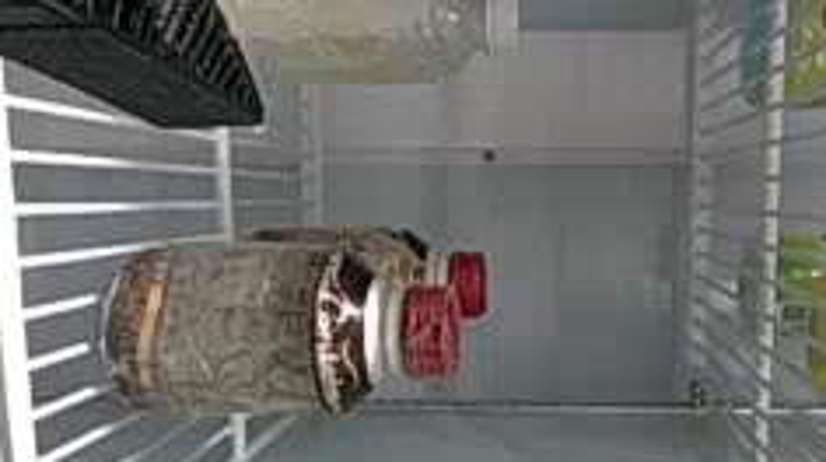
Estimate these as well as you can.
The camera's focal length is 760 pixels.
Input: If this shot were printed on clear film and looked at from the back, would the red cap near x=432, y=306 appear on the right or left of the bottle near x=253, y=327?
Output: left
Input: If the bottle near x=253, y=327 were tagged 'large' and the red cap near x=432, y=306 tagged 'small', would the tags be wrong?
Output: no
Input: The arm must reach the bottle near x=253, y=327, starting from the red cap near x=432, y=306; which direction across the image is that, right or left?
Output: left
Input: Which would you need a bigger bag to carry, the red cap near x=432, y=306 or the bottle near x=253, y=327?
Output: the bottle
